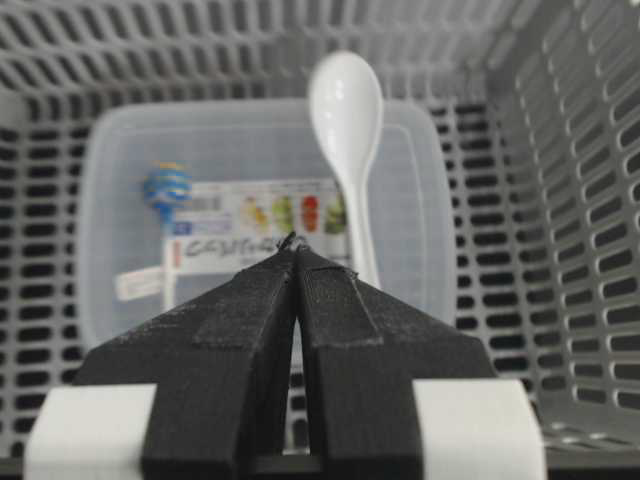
Operator: I'm wondering how far the spot at pixel <581, 208> is from the spoon at <347, 120>.
Robot: Around 154 millimetres
Operator: I'm wondering how far the spot at pixel <498, 275> is from the spot at pixel <297, 220>.
Robot: Around 162 millimetres
Operator: I'm wondering how far the spot at pixel <517, 155> is from the spot at pixel <523, 360>.
Robot: Around 144 millimetres
Operator: I'm wondering how far the spot at pixel <628, 279> is from the spot at pixel <502, 217>.
Robot: Around 113 millimetres
Operator: Find which of the spot at pixel <498, 275> and the spot at pixel <297, 220> lies farther from the camera.
Robot: The spot at pixel <498, 275>
Operator: How far does the spoon at <347, 120> lie from the point of view of this shot?
Robot: Around 358 millimetres
Operator: From where this photo was taken, how far away is the spot at pixel <581, 208>?
Robot: Around 386 millimetres
Operator: Along the viewing direction, how far away is the spot at pixel <628, 279>?
Robot: Around 347 millimetres
